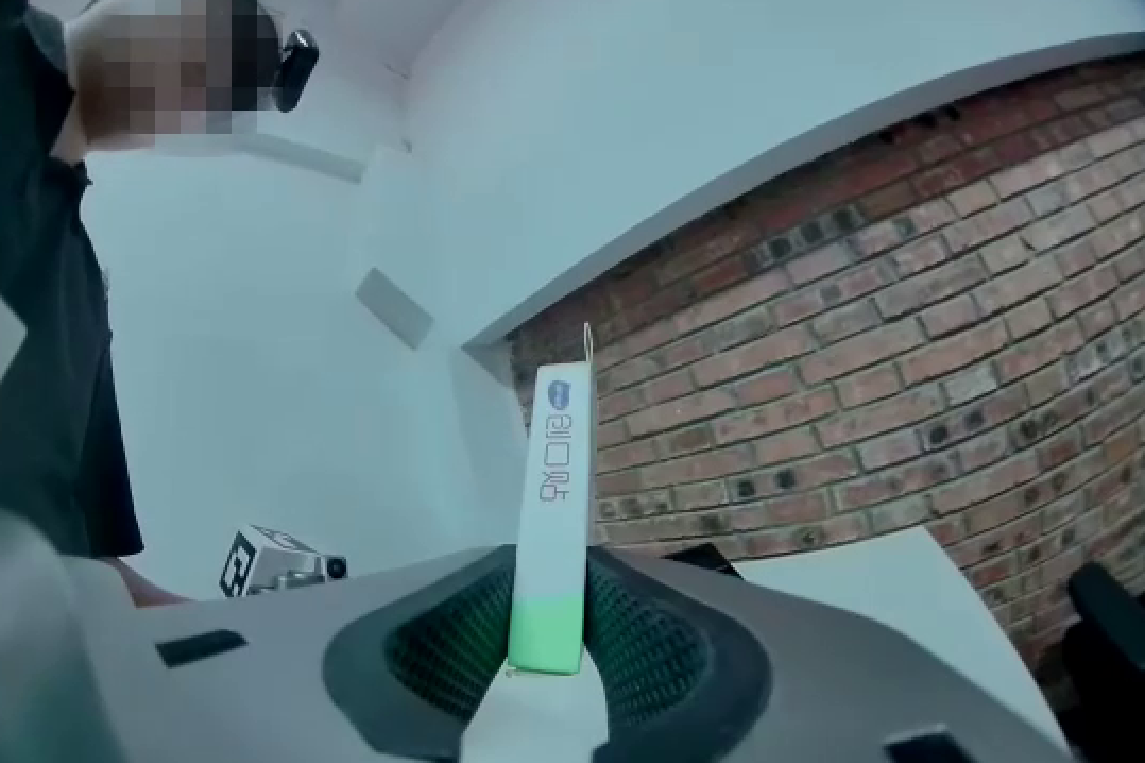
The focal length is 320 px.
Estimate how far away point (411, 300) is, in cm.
79.0
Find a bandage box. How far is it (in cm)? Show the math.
Location: (555, 481)
Edges: (523, 495), (590, 501)
Apparent span = √((590 - 523)² + (501 - 495)²) = 67 px
True span ≈ 2.3 cm
Depth = focal length × true span / apparent span = 320 × 2.3 / 67 = 11.0 cm
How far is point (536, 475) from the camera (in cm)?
11.2
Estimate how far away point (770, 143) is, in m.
0.38
